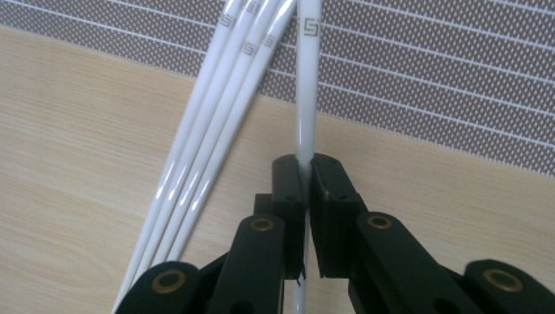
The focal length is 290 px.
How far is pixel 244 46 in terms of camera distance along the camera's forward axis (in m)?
0.130

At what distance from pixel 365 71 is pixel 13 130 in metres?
0.197

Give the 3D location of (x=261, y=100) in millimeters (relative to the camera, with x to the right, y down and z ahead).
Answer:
(-8, -28, 140)

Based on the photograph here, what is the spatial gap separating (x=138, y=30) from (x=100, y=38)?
0.022 metres

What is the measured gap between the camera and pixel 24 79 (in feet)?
0.512

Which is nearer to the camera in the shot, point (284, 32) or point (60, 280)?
point (284, 32)

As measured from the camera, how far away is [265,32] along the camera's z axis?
0.127 meters

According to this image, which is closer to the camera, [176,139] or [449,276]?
[449,276]

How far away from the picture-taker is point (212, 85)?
0.136 meters

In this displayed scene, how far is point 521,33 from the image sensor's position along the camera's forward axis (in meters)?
0.119

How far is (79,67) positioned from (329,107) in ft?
0.437

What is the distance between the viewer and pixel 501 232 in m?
0.137

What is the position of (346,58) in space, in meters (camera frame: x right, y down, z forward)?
(0.032, -0.045, 0.131)

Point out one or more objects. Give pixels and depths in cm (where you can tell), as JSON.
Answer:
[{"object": "single white chopstick", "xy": [305, 98]}, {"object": "striped placemat", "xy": [426, 71], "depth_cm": 12.7}]

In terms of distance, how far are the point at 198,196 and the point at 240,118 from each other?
48 millimetres

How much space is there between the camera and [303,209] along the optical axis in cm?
7.5

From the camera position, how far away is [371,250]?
0.201 ft

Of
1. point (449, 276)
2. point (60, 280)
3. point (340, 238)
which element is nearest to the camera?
point (449, 276)
